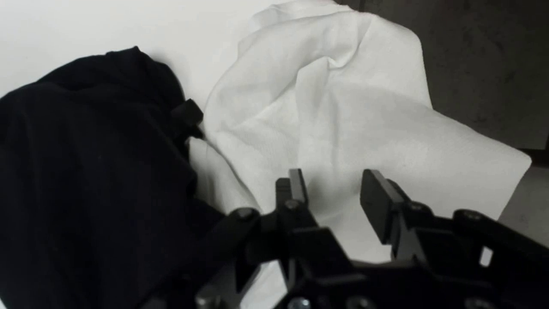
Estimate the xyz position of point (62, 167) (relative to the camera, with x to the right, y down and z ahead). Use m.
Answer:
(-0.147, 0.009, 0.219)

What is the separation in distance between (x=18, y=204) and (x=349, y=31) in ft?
0.876

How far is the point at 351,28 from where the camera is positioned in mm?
227

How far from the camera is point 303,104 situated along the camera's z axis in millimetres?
223

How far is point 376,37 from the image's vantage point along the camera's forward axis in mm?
229

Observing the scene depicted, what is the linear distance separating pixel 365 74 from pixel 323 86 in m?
0.033

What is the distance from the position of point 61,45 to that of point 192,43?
5.53 inches

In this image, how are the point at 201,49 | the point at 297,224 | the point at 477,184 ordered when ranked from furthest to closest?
the point at 201,49 > the point at 477,184 > the point at 297,224

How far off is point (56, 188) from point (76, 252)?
0.047 m

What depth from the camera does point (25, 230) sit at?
0.218 metres

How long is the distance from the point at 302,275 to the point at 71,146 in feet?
0.649

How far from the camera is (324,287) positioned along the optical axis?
0.080 metres

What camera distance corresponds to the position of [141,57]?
262mm

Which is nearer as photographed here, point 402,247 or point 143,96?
point 402,247

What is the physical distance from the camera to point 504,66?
92.9cm

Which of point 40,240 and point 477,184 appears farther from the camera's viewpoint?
point 40,240

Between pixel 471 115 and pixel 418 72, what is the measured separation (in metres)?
0.883

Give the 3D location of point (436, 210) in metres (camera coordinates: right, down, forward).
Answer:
(0.097, 0.033, 0.187)

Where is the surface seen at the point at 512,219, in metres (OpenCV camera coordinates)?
(0.729, 0.196, 0.961)

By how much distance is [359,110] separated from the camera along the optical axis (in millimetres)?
215

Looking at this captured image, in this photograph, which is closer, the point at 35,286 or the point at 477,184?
the point at 477,184

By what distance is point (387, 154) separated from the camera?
0.631 ft

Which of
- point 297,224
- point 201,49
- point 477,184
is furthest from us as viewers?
point 201,49
